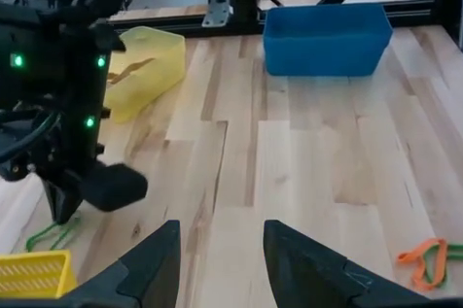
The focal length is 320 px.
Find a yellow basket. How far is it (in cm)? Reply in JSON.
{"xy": [32, 275], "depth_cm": 29.6}
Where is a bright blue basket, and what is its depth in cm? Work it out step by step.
Location: (326, 40)
Opposite edges: (264, 40), (389, 40)
Apparent span = 389 - 264 = 125 px
Physical span ≈ 17.9 cm
Distance = focal length * physical span / apparent span = 320 * 17.9 / 125 = 45.8 cm
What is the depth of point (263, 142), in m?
0.426
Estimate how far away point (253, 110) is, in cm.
47.5
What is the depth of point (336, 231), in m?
0.323
